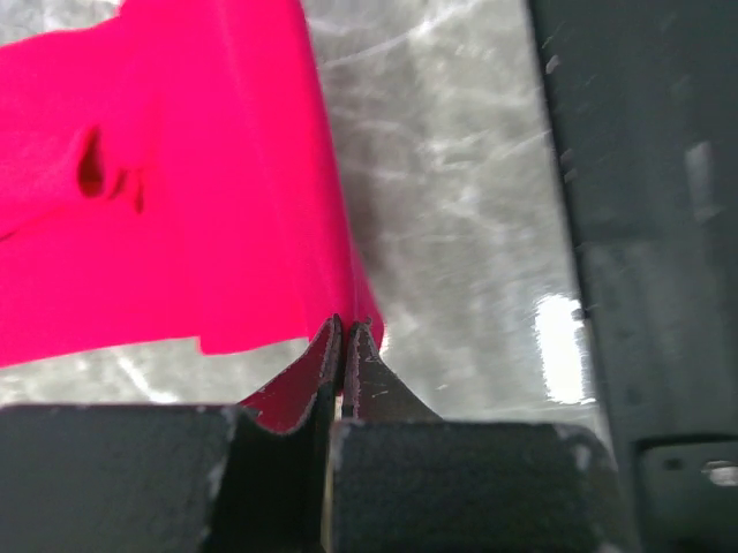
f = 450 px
<question>which of the point at <499, 256> and the point at <59, 239> does the camera see from farther away</question>
<answer>The point at <59, 239>.</answer>
<question>The point at <532, 404> closer than 14 inches to the lens? Yes or no?</question>
<answer>Yes.</answer>
<question>Need the farther of the point at <143, 96> and the point at <635, 529> from the camera.</question>
<answer>The point at <143, 96>.</answer>
